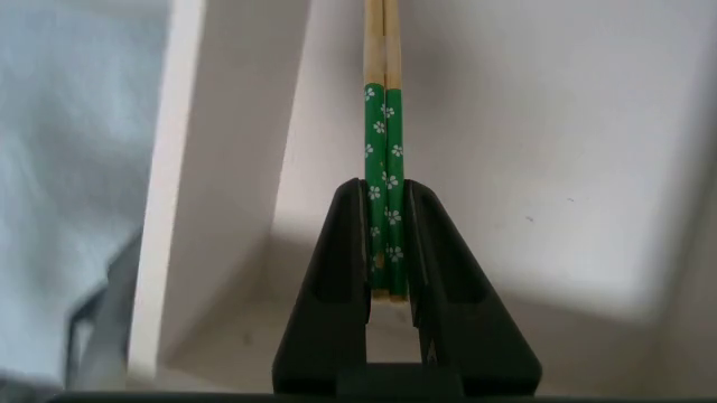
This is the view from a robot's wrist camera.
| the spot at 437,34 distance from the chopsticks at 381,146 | 0.22 m. |
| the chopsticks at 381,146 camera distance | 0.13 m. |
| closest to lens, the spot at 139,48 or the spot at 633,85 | The spot at 633,85. |
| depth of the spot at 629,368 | 0.28 m. |
